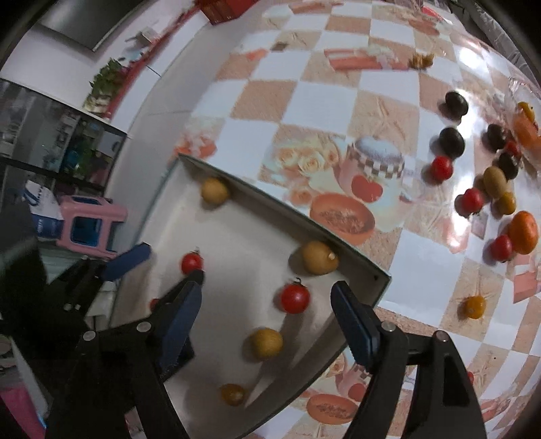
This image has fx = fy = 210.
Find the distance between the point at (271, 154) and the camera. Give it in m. I'd say 0.186 m.
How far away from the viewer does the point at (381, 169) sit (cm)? About 14.8 cm from the camera.
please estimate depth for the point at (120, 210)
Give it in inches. 43.7 in or so.
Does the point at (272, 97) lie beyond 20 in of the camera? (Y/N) N
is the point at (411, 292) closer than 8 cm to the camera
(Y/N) N
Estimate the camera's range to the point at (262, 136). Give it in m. 0.192 m, roughly.
